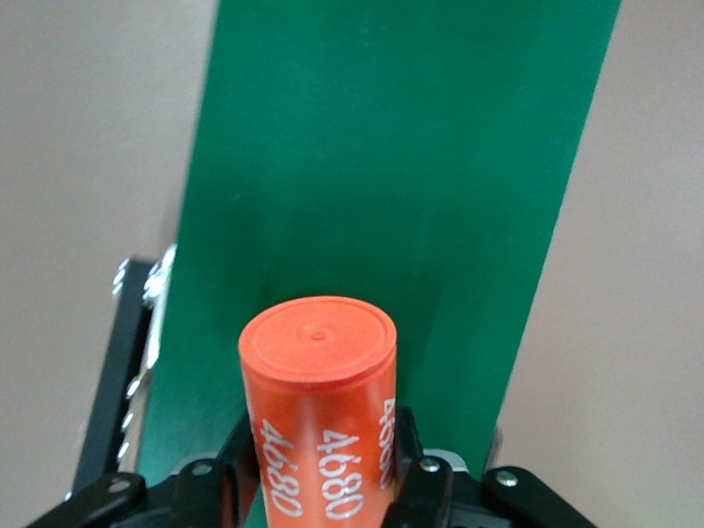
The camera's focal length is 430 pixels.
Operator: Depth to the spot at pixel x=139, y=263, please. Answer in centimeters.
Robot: 19.2
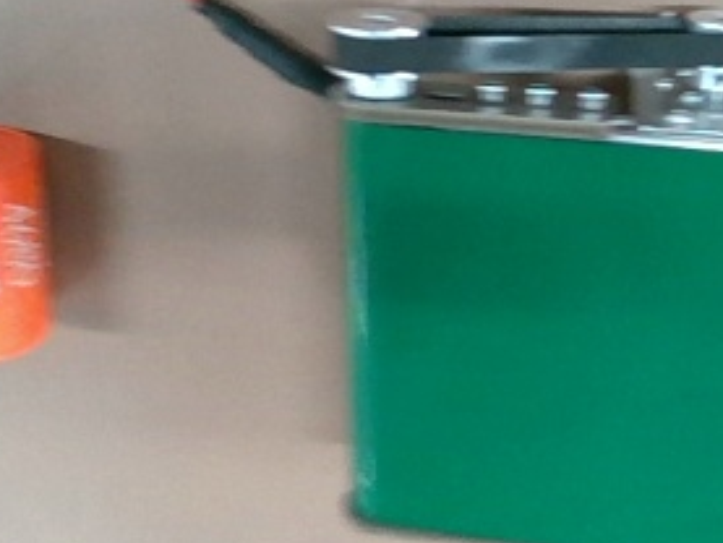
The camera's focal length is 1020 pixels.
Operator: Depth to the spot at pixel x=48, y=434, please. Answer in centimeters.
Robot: 47.0
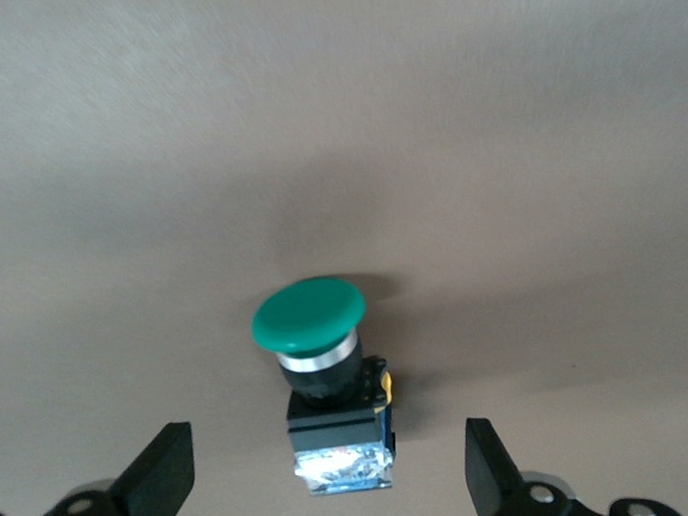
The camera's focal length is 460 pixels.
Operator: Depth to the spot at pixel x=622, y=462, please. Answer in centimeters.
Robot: 19.0
